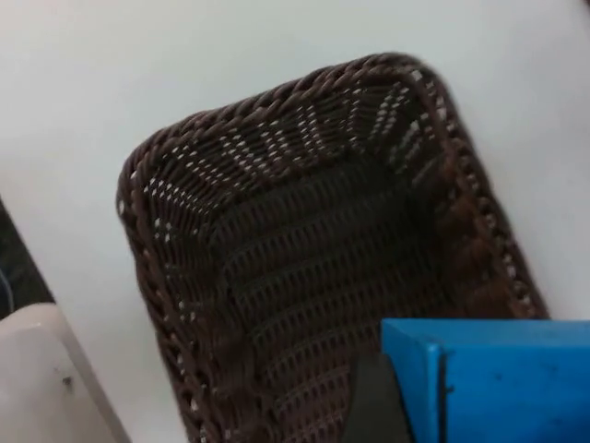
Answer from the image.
- In terms of distance to the camera, which is greater: the blue cube seen at column 498, row 378 or pixel column 584, row 185?
- pixel column 584, row 185
- What depth would a depth sensor at the camera report for pixel column 495, row 265, in meters?
- 0.293 metres
- the camera and pixel column 105, row 120 less than 0.5 metres apart? (Y/N)
- Y
- Which one is more distant from the lens: pixel column 149, row 352 or pixel column 569, row 422?
- pixel column 149, row 352
